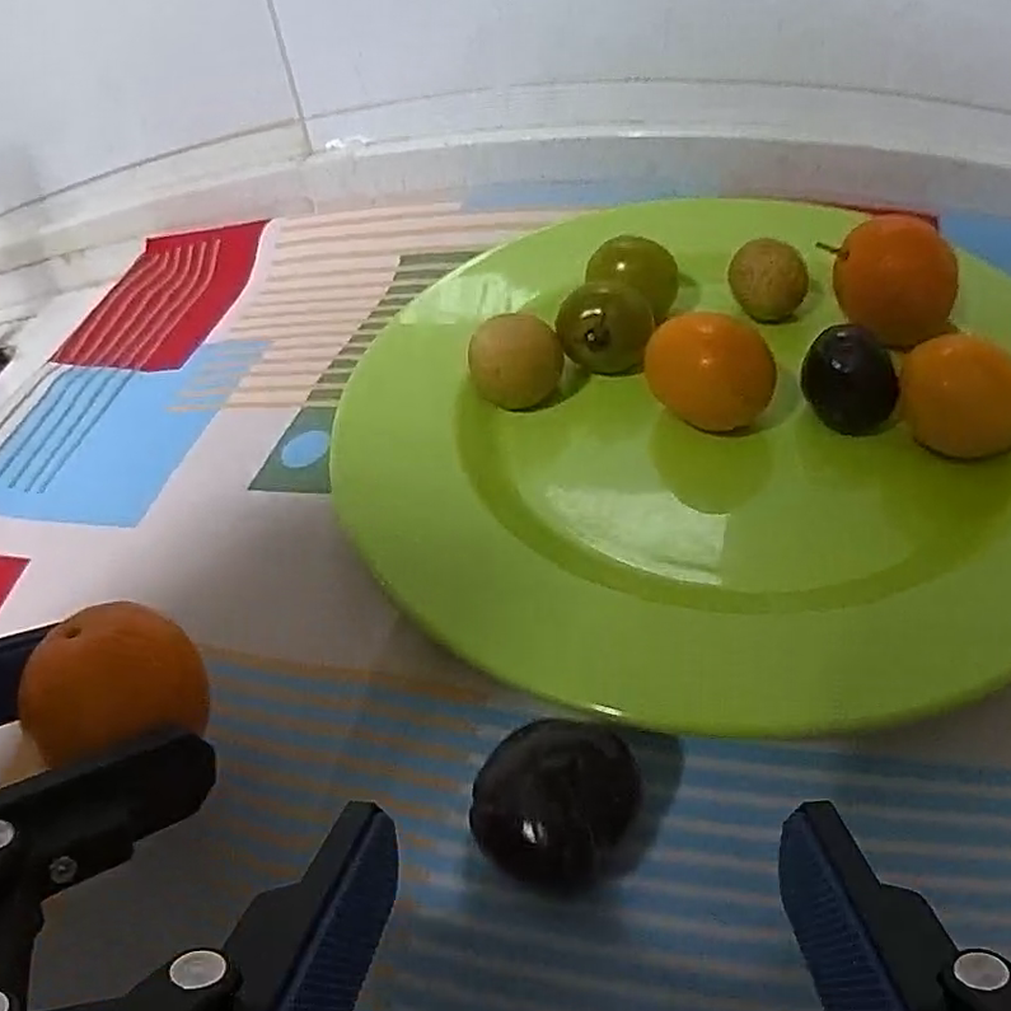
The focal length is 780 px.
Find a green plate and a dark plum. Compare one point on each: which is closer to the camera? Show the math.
Green plate: pixel (791, 576), depth ≈ 17.2 cm
Dark plum: pixel (558, 789), depth ≈ 12.7 cm
Depths: 12.7 < 17.2
Closer to the camera: dark plum
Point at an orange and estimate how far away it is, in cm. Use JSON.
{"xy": [113, 674], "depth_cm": 12.3}
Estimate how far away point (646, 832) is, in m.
0.14
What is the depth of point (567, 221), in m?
0.26
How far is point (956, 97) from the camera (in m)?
0.23
